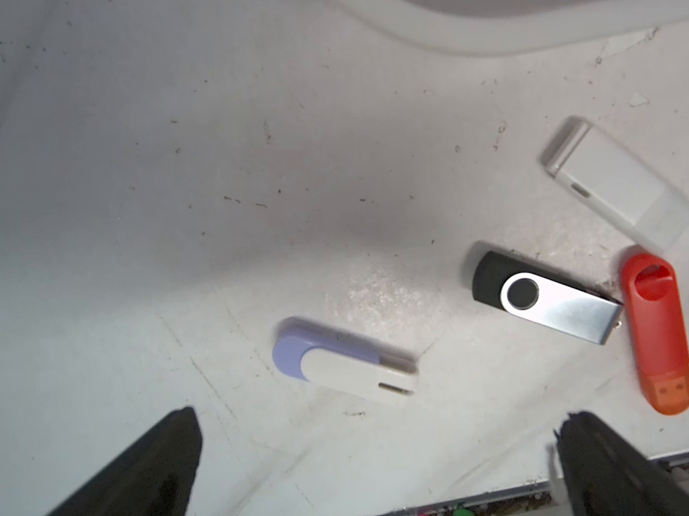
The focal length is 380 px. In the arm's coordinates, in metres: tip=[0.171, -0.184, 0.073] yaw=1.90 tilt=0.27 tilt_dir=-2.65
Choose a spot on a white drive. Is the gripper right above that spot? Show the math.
White drive: pixel (617, 185)
Going straight down, the gripper lands at: (393, 319)
Gap right in the image ~ 0.079 m
Gap up in the image ~ 0.052 m
Image right, in the arm's axes = (cos(yaw), sin(yaw)) = (cos(1.90), sin(1.90)) = (-0.323, 0.946)
Image up, in the arm's axes = (-sin(yaw), cos(yaw)) = (-0.946, -0.323)
Move = gap right * image right + gap up * image up = 0.079 * (-0.323, 0.946) + 0.052 * (-0.946, -0.323) = (-0.075, 0.058) m
New position = tip + move = (0.171, -0.184) + (-0.075, 0.058) = (0.096, -0.126) m
Distance to move = sqrt((-0.075)**2 + 0.058**2) = 0.095 m
Lined up (within 0.02 m)? 0.095 >= 0.02, so no
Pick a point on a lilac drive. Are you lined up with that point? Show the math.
Lilac drive: pixel (345, 369)
Going straight down, the gripper lands at: (393, 319)
Gap right in the image ~ -0.019 m
Gap up in the image ~ -0.018 m
Image right, in the arm's axes = (cos(yaw), sin(yaw)) = (cos(1.90), sin(1.90)) = (-0.323, 0.946)
Image up, in the arm's axes = (-sin(yaw), cos(yaw)) = (-0.946, -0.323)
Move = gap right * image right + gap up * image up = -0.019 * (-0.323, 0.946) + (-0.018) * (-0.946, -0.323) = (0.023, -0.012) m
New position = tip + move = (0.171, -0.184) + (0.023, -0.012) = (0.194, -0.196) m
Distance to move = sqrt(0.023**2 + (-0.012)**2) = 0.026 m
Lined up (within 0.02 m)? 0.026 >= 0.02, so no
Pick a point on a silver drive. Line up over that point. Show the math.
Silver drive: pixel (545, 304)
Going straight down, the gripper lands at: (393, 319)
Gap right in the image ~ 0.057 m
Gap up in the image ~ 0.011 m
Image right, in the arm's axes = (cos(yaw), sin(yaw)) = (cos(1.90), sin(1.90)) = (-0.323, 0.946)
Image up, in the arm's axes = (-sin(yaw), cos(yaw)) = (-0.946, -0.323)
Move = gap right * image right + gap up * image up = 0.057 * (-0.323, 0.946) + 0.011 * (-0.946, -0.323) = (-0.029, 0.050) m
New position = tip + move = (0.171, -0.184) + (-0.029, 0.050) = (0.142, -0.134) m
Distance to move = sqrt((-0.029)**2 + 0.050**2) = 0.058 m
Lined up to begin with (within 0.02 m)? 0.058 >= 0.02, so no
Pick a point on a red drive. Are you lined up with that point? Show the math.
Red drive: pixel (656, 332)
Going straight down, the gripper lands at: (393, 319)
Gap right in the image ~ 0.100 m
Gap up in the image ~ 0.000 m
Image right, in the arm's axes = (cos(yaw), sin(yaw)) = (cos(1.90), sin(1.90)) = (-0.323, 0.946)
Image up, in the arm's axes = (-sin(yaw), cos(yaw)) = (-0.946, -0.323)
Move = gap right * image right + gap up * image up = 0.100 * (-0.323, 0.946) + 0.000 * (-0.946, -0.323) = (-0.032, 0.095) m
New position = tip + move = (0.171, -0.184) + (-0.032, 0.095) = (0.139, -0.089) m
Distance to move = sqrt((-0.032)**2 + 0.095**2) = 0.100 m
Lined up (within 0.02 m)? 0.100 >= 0.02, so no
